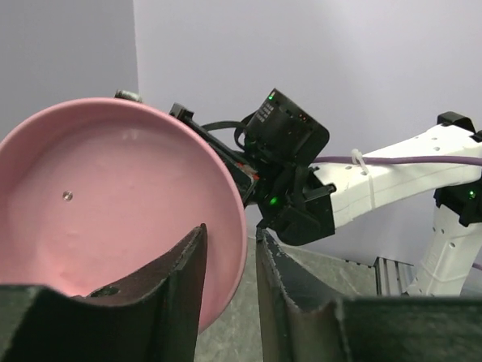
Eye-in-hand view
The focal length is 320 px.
Which direction and how far sideways to align the fingertips with the pink bowl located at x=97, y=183?
[A] right 62mm
[B] left 62mm
B
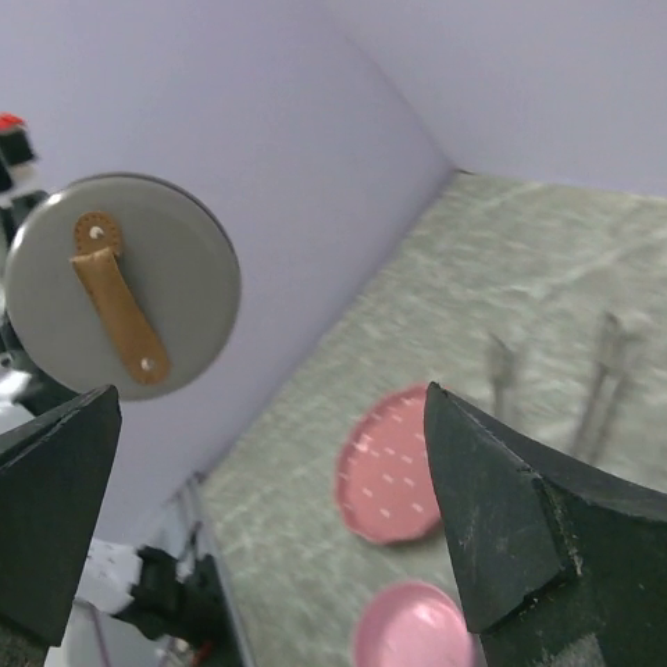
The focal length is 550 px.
Which direction and how far sideways to align the fingertips with the shallow grey lid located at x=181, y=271?
[A] right 44mm
[B] left 44mm
B
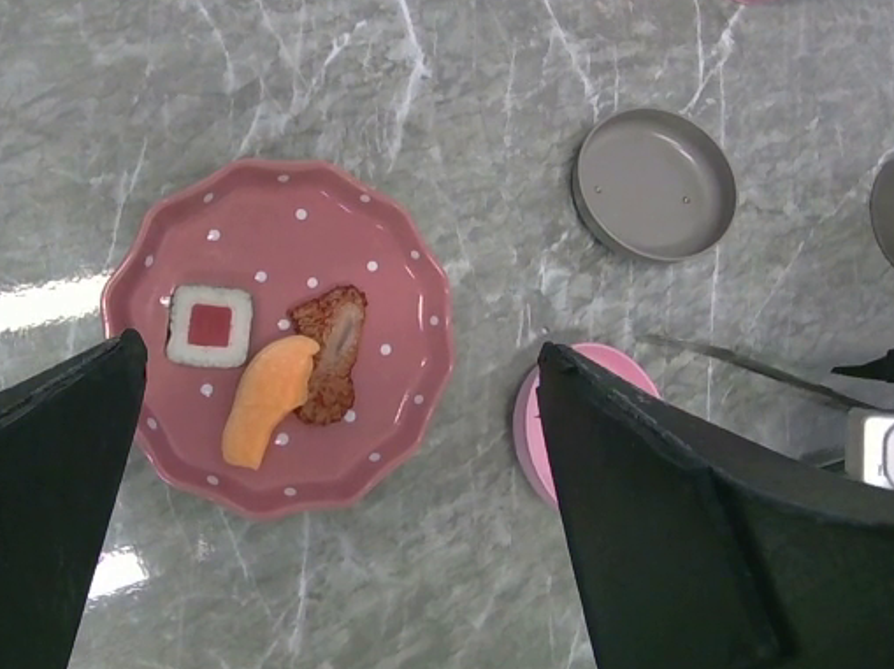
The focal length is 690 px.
Which direction and how far sideways to align the fingertips with the pink dotted plate located at x=285, y=232?
[A] right 43mm
[B] left 43mm
B
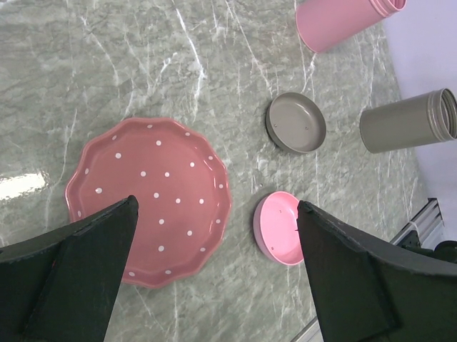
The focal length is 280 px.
Which direction and how far sideways to align the fingertips with the pink plate located at x=153, y=159?
[A] left 86mm
[B] right 86mm
A
